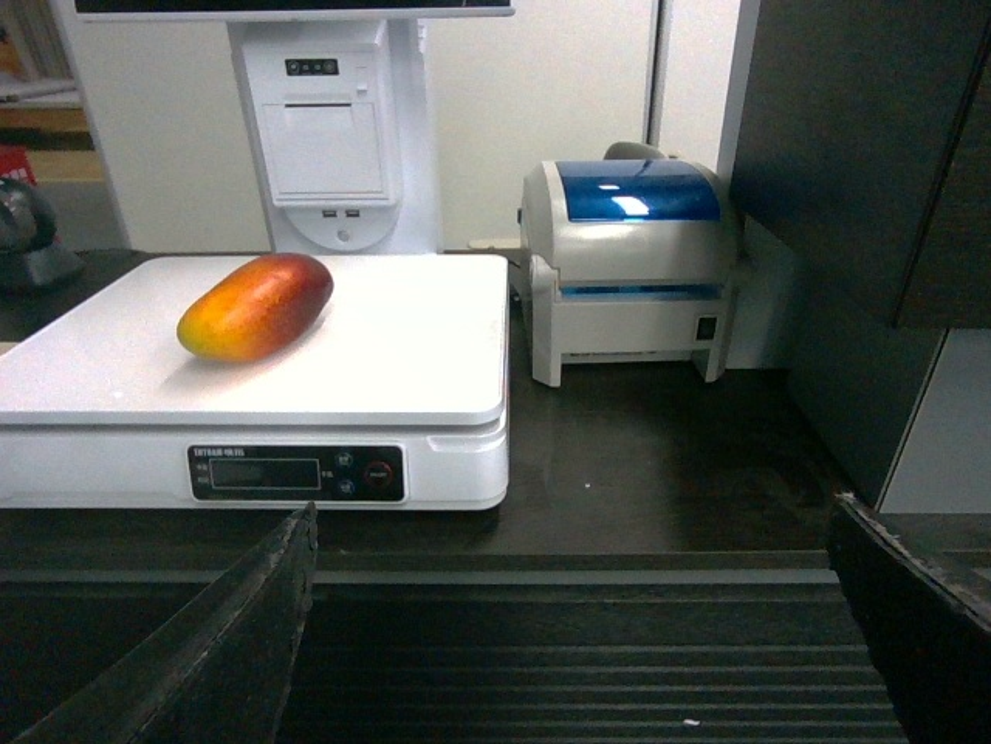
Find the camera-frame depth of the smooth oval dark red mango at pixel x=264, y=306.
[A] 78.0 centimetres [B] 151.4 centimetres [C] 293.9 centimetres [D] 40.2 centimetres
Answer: D
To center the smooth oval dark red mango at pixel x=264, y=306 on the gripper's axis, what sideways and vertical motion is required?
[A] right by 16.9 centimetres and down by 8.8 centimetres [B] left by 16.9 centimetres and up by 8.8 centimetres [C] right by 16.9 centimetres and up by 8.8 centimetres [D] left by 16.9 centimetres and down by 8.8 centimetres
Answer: D
